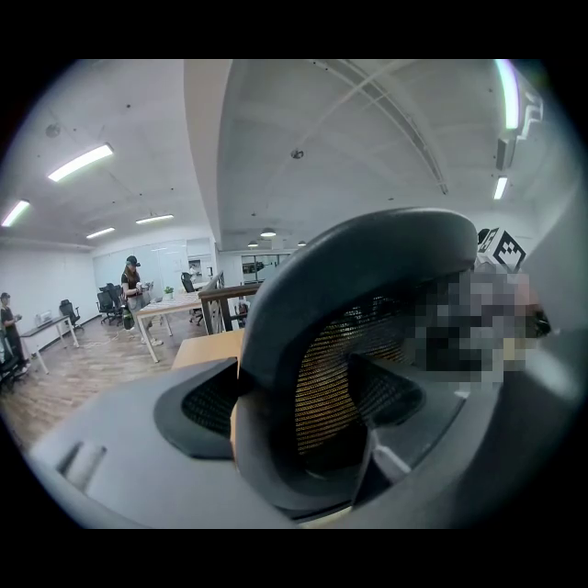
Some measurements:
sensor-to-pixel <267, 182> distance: 3.15 m
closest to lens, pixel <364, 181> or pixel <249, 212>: pixel <364, 181>
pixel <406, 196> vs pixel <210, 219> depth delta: 1.17 m
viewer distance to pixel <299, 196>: 4.10 m
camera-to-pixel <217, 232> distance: 3.48 m
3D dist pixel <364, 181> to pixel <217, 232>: 4.48 m
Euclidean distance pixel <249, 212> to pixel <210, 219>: 3.06 m
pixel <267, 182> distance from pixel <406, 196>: 4.71 m
